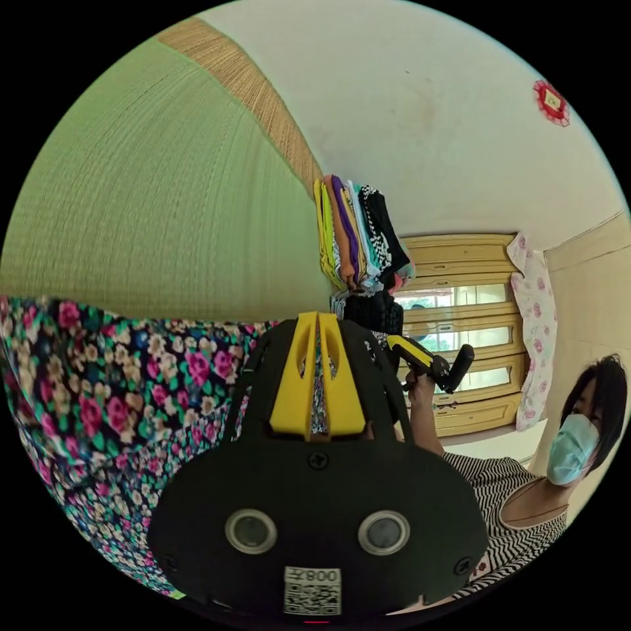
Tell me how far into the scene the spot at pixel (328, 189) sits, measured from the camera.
54.6 cm
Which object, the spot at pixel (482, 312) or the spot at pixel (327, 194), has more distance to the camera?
the spot at pixel (482, 312)
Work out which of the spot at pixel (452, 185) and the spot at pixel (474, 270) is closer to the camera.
the spot at pixel (452, 185)
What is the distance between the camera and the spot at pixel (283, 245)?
34.0 cm
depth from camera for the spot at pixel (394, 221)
110.0 cm
